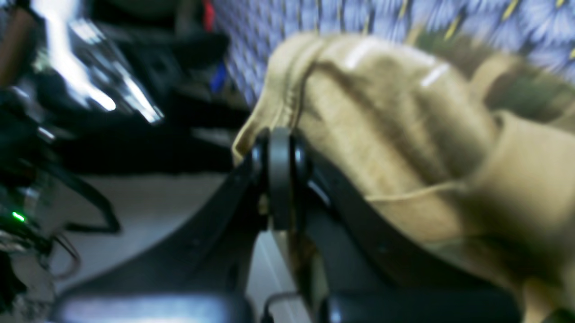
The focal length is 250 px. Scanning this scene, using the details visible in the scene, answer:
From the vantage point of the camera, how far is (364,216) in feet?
0.221

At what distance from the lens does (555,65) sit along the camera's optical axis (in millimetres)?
103

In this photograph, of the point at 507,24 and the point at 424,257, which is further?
the point at 507,24

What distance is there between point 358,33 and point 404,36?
39 millimetres

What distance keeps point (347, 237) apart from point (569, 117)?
0.375 feet

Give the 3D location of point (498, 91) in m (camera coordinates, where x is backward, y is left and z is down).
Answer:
(-0.118, -0.102, -0.034)

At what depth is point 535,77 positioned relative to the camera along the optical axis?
0.354ft

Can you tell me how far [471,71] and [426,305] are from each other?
0.137m

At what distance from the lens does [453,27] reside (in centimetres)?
13.5

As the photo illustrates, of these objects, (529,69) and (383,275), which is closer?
(383,275)

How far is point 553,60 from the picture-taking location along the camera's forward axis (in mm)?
104

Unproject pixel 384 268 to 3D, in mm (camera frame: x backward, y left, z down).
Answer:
(-51, -20, 22)

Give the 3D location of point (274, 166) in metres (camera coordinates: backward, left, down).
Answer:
(-0.094, 0.005, 0.002)

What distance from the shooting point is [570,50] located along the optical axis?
0.328ft

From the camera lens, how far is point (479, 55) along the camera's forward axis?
125 millimetres

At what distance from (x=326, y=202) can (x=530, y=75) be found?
11.4 cm

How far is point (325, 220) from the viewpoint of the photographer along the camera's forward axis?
7.9 cm

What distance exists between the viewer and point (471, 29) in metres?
0.128

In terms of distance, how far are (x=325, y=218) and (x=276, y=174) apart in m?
0.026

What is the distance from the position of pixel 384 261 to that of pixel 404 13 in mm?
165

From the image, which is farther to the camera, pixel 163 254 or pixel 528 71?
pixel 528 71
